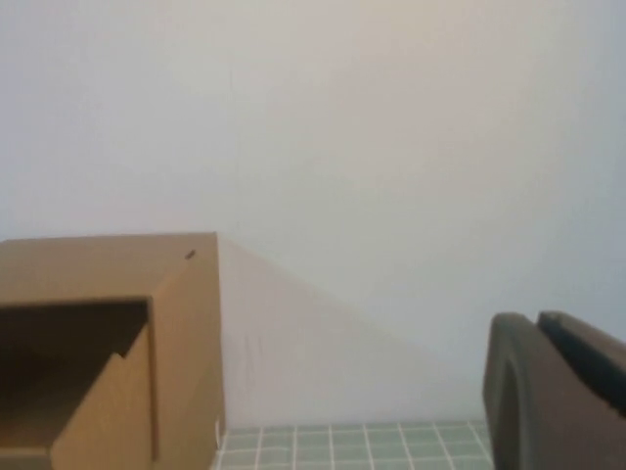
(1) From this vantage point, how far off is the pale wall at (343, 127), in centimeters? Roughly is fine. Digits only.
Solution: 76
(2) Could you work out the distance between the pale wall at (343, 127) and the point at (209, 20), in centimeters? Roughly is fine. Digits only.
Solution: 21
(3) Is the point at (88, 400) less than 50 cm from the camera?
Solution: Yes.
